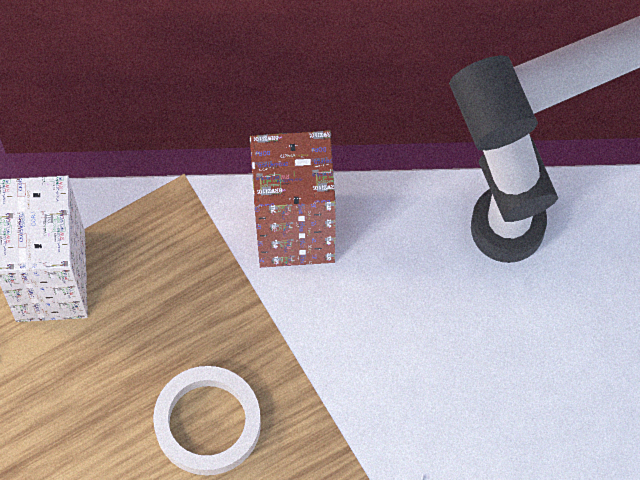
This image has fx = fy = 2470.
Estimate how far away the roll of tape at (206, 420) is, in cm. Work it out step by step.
Real size ~ 10.3 cm
Edges: (154, 420), (260, 420)
Size in the image = 260 - 154 = 106 px
Depth = focal length * real size / size in the image = 2470 * 10.3 / 106 = 240.0 cm
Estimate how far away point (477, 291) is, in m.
2.48
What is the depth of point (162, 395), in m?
2.42
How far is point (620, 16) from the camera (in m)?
2.79
